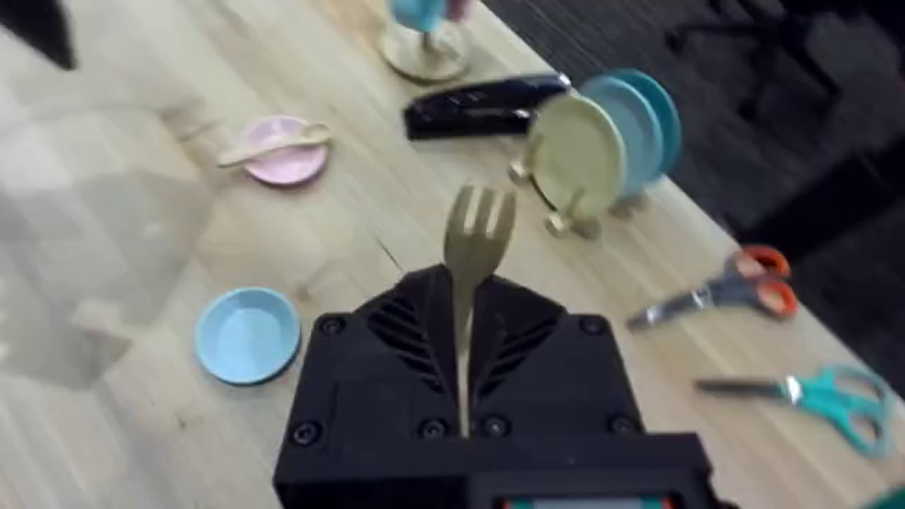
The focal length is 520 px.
Measure longest side of the black stapler seen at (485, 108). Give it in cm.
Around 14.4 centimetres

how wide would u say the black stapler seen at (485, 108) is
Give it in cm.
Around 5.8 centimetres

Based on this photo, what's the distance between the black stapler seen at (485, 108) and the pink plate seen at (290, 167)? Give it in cm.
Around 20.4 centimetres

